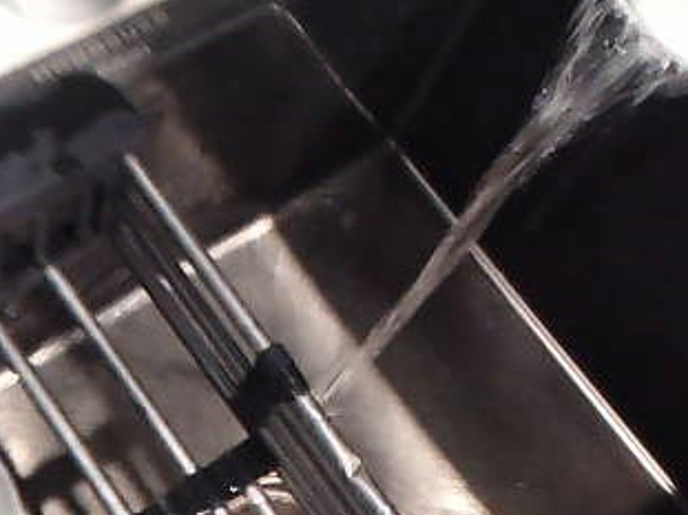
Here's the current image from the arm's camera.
estimated depth of pixel column 270, row 319 (m)	0.571
pixel column 32, row 47 ↔ pixel column 454, row 98 distance (m)	0.277
pixel column 32, row 47 distance to camera (m)	0.369
pixel column 454, row 98 depth (from camera) (m)	0.581
depth reading for pixel column 244, row 361 (m)	0.365
camera depth of pixel column 651, row 34 (m)	0.319
pixel column 235, row 500 camera depth (m)	0.391
